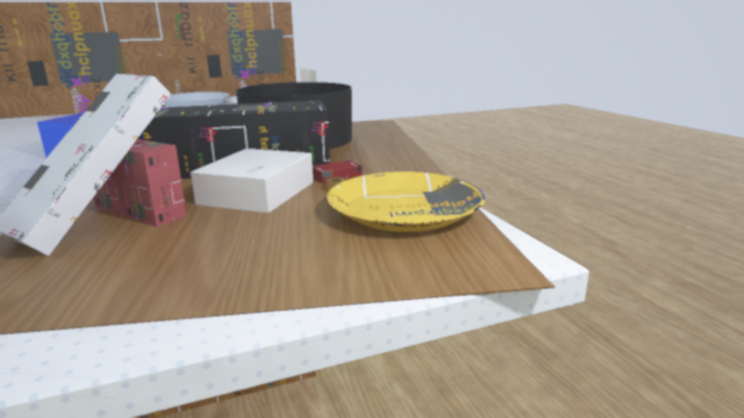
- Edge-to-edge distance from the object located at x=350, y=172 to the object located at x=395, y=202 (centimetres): 4.5
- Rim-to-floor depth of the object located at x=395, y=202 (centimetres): 1.3
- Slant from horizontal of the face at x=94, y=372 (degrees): 0
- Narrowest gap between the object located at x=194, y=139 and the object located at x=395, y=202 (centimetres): 9.5
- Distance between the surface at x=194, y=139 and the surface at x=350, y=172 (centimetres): 17.9
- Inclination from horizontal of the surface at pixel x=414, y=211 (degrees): 0
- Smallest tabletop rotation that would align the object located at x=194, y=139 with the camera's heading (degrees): 79
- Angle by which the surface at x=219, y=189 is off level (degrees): 90
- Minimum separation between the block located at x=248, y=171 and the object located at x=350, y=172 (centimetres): 0.6
